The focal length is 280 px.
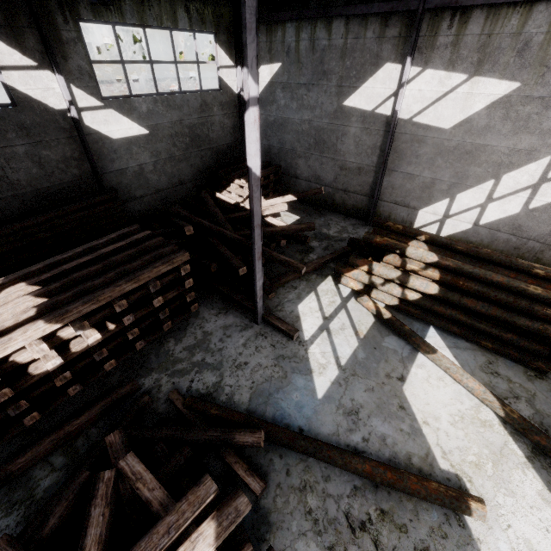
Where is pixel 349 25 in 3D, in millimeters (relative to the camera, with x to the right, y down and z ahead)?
(2605, -8851, 9750)

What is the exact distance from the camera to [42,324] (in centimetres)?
511

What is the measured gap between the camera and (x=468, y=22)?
7.96 metres

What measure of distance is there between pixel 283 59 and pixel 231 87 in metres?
2.97

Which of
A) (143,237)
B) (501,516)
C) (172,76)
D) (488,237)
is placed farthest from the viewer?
(172,76)

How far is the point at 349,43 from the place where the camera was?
998 cm

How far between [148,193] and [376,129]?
988 cm

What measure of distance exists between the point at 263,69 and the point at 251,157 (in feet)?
33.9

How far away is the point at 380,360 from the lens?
694 cm

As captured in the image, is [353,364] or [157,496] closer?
[157,496]

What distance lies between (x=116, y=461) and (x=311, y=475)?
10.7 feet

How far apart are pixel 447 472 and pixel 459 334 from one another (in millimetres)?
3591

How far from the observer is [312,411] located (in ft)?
19.4

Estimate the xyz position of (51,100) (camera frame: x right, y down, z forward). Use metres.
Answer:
(-6.94, -5.43, 8.53)

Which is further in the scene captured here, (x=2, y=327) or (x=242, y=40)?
(x=2, y=327)

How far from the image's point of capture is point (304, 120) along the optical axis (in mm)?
12438

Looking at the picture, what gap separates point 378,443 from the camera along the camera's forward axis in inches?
213

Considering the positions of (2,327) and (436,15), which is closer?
(2,327)

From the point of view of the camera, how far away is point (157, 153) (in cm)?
1179

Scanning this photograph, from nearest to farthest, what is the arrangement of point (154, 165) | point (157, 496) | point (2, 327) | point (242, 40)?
point (157, 496), point (242, 40), point (2, 327), point (154, 165)

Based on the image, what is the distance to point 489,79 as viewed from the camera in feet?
27.0

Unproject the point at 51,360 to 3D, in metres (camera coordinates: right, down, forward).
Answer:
(-4.29, 1.62, 5.27)

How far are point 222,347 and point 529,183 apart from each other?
1076 cm
